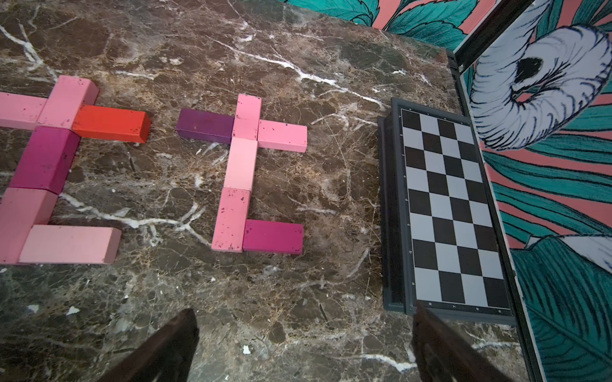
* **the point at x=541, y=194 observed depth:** 324 millimeters.
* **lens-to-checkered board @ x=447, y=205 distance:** 253 millimeters.
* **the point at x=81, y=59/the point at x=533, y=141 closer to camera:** The point at x=81, y=59.
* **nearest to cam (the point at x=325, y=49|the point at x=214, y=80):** The point at x=214, y=80.
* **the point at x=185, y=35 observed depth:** 298 millimeters.
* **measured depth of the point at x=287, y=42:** 336 millimeters.
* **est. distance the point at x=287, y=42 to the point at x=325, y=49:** 62 millimeters.
